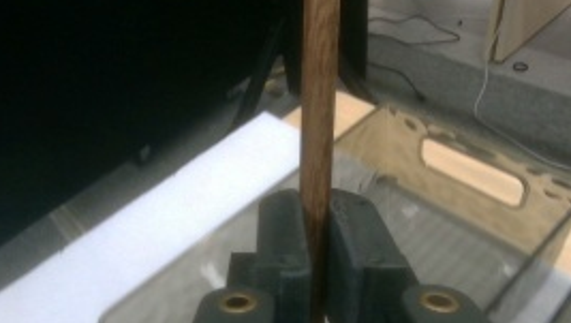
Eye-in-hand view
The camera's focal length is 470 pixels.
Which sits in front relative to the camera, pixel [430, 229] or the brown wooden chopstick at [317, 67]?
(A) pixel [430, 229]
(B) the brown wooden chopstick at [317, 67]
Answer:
B
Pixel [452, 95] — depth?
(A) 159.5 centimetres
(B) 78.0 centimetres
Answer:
A
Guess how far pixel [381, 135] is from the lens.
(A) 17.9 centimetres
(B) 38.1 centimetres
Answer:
B
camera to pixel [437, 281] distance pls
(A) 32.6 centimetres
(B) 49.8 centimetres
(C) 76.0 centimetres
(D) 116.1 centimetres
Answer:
A
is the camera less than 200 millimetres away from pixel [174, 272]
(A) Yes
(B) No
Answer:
B
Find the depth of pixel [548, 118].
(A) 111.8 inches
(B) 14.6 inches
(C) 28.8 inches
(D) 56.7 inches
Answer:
D
